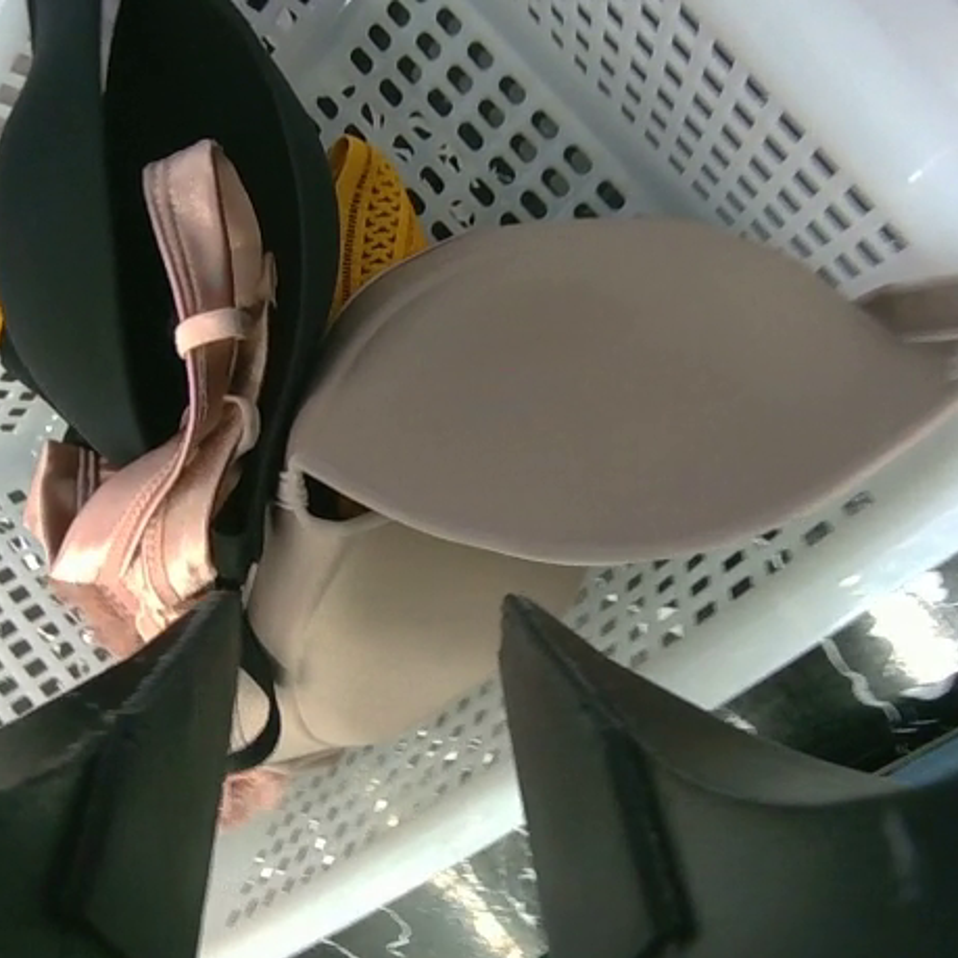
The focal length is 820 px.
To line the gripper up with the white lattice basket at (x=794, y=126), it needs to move 9.1cm right.
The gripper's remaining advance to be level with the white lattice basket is 9.0cm.
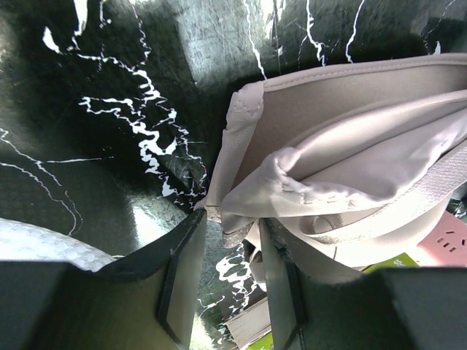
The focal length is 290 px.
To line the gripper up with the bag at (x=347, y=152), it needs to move 5.1cm right.
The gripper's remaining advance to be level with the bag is 0.7cm.
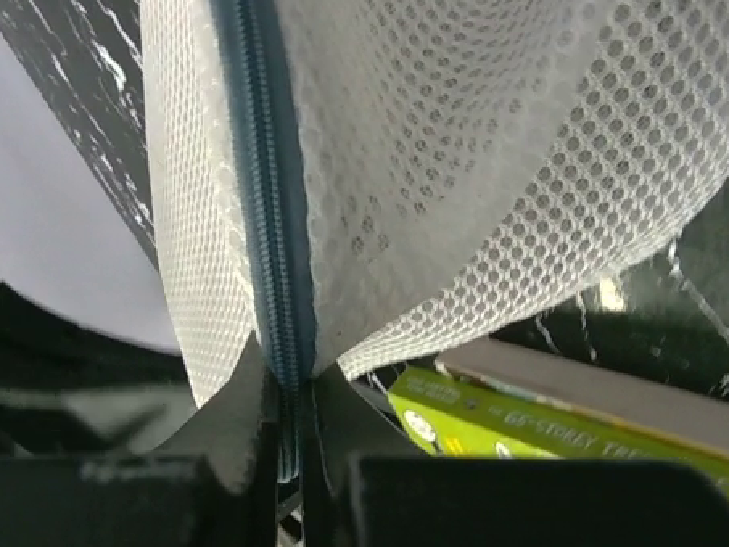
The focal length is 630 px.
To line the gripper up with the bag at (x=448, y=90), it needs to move 3.5cm right.
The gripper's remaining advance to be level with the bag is 3.8cm.
